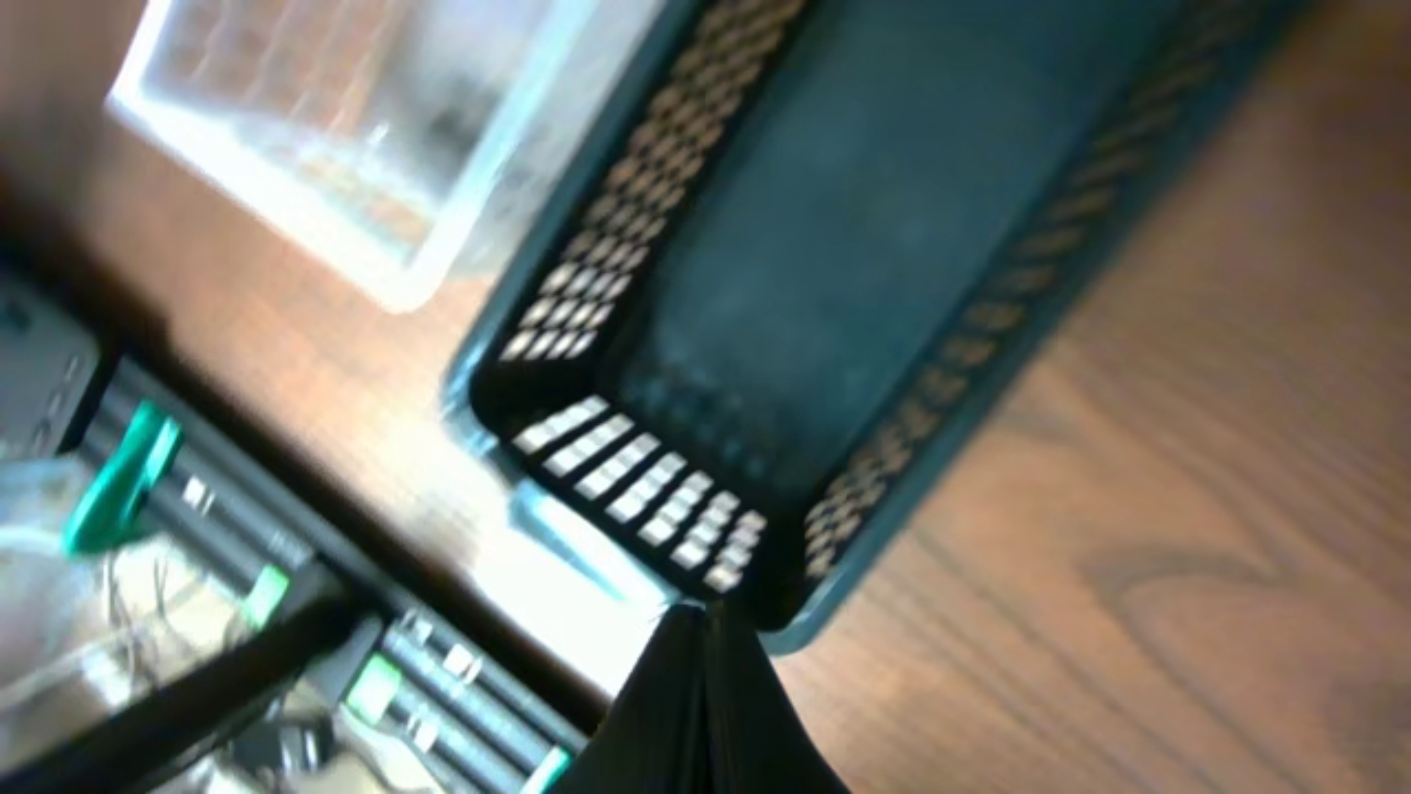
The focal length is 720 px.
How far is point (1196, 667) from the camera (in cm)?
25.4
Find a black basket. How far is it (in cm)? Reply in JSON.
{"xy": [869, 168], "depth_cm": 25.9}
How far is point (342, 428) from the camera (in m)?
0.32
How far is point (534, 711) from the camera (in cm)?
29.4
